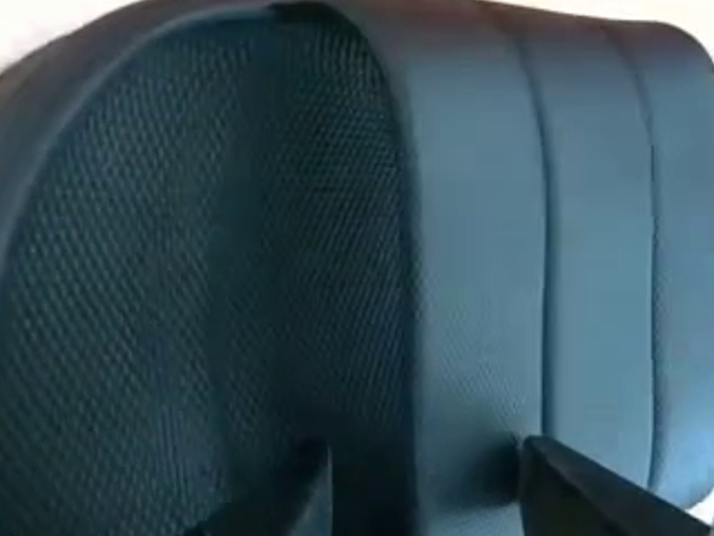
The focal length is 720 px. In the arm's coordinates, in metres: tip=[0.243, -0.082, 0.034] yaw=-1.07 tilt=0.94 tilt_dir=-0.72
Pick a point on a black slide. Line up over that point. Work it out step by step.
Black slide: at (329, 213)
Spot straight below the gripper: (405, 466)
Offset right in the picture: about -0.014 m
Offset up in the picture: about 0.037 m
Picture right, in the arm's axes = (cos(yaw), sin(yaw)) = (cos(-1.07), sin(-1.07)) = (0.480, -0.877)
Picture up, in the arm's axes = (-sin(yaw), cos(yaw)) = (0.877, 0.480)
Move = offset right * picture right + offset up * picture up = -0.014 * (0.480, -0.877) + 0.037 * (0.877, 0.480) = (0.026, 0.030) m
New position = tip + move = (0.243, -0.082) + (0.026, 0.030) = (0.269, -0.052) m
Length of the move = sqrt(0.026^2 + 0.030^2) = 0.040 m
Lined up before moving (within 0.02 m)? 0.040 >= 0.02, so no
